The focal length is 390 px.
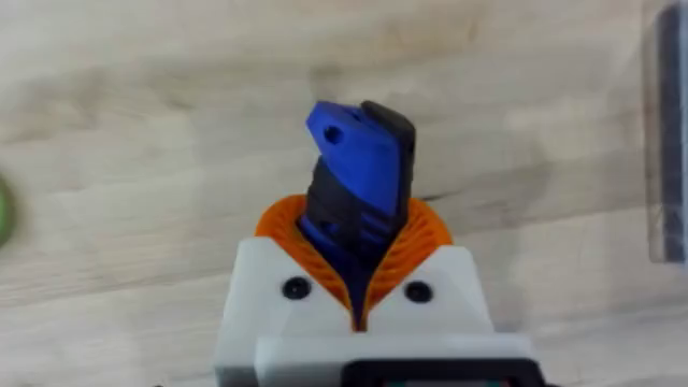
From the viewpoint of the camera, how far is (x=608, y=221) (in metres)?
0.307

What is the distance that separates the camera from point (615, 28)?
28.7 cm

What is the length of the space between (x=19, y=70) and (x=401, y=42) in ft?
0.990

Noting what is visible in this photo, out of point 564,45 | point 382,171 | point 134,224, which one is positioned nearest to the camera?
point 382,171

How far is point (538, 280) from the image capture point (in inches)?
12.43

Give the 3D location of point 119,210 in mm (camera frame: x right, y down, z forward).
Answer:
(-189, 19, 324)

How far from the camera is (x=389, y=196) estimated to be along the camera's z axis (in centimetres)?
16.8

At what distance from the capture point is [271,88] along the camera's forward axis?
0.305 metres

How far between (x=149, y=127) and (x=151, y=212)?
6.9 cm

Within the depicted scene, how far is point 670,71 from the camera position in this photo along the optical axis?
0.929 ft

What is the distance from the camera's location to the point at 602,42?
288mm

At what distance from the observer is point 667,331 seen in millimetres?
315

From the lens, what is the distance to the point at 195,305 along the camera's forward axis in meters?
0.331

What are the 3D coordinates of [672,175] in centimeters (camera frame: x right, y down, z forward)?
(23.9, -0.9, 28.9)

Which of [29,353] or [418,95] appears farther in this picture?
[29,353]

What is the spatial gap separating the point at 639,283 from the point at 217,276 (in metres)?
0.341

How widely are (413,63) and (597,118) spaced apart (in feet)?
0.476

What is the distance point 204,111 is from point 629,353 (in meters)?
0.393

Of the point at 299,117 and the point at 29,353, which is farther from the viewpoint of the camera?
the point at 29,353

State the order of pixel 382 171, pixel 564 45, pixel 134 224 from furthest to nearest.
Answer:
pixel 134 224 → pixel 564 45 → pixel 382 171

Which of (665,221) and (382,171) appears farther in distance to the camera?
(665,221)

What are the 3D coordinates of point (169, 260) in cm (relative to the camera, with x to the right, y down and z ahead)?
(-15.0, 6.1, 32.8)

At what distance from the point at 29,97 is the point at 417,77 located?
1.014 ft
